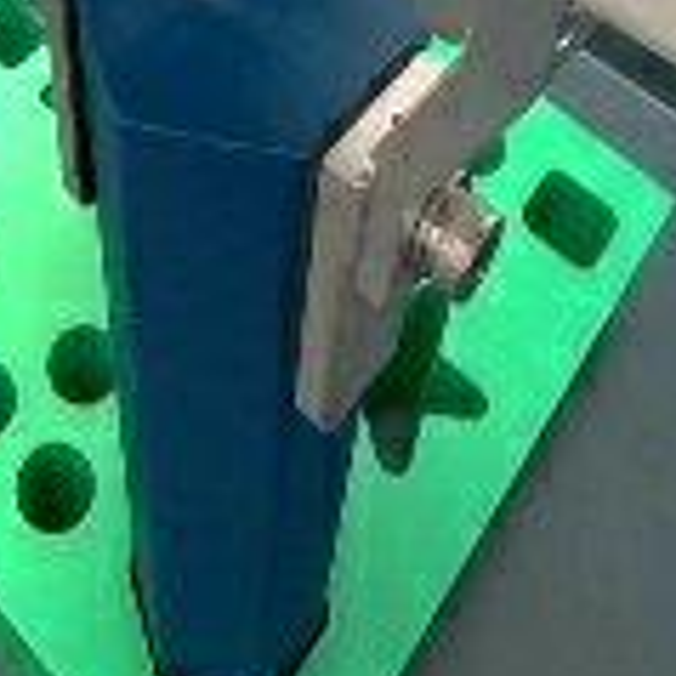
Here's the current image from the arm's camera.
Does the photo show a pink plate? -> No.
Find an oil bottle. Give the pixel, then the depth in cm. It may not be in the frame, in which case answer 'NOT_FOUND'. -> NOT_FOUND
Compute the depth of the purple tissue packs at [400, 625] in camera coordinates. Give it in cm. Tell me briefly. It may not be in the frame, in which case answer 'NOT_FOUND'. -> NOT_FOUND
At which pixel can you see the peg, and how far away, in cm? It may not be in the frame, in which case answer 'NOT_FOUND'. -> [235, 281], 12.9 cm
